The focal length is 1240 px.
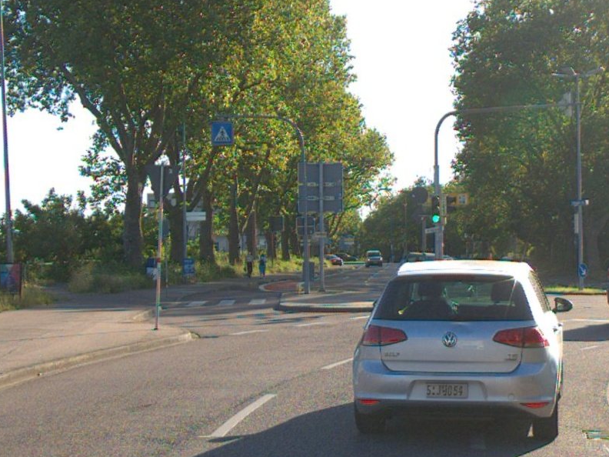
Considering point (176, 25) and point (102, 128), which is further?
point (102, 128)

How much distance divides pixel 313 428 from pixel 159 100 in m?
49.2

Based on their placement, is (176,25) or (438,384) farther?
(176,25)

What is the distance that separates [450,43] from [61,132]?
24.1m

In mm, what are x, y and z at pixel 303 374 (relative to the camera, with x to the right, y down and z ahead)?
(-14, 1762, 15743)

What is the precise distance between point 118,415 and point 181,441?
1.84m

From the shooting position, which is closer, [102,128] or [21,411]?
[21,411]

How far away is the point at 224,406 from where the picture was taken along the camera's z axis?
12588mm

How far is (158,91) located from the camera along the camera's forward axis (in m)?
60.1

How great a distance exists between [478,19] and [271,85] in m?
15.5

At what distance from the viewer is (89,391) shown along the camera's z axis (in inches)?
576

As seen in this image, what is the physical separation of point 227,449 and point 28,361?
8.57m

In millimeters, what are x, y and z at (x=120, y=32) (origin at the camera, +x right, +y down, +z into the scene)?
(-7561, -7664, 51590)

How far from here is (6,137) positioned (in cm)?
3669

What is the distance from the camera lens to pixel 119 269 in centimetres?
5834

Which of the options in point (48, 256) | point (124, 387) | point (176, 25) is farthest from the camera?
point (48, 256)

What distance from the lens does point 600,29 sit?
76.2 meters

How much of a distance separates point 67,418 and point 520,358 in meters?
4.63

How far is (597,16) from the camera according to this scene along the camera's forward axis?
75368mm

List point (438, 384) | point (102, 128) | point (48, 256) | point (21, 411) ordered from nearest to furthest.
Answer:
point (438, 384)
point (21, 411)
point (102, 128)
point (48, 256)

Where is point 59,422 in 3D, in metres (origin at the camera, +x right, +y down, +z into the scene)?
(-2.27, 1.72, 11.60)

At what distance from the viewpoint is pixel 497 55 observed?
7311 cm

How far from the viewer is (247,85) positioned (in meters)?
66.5
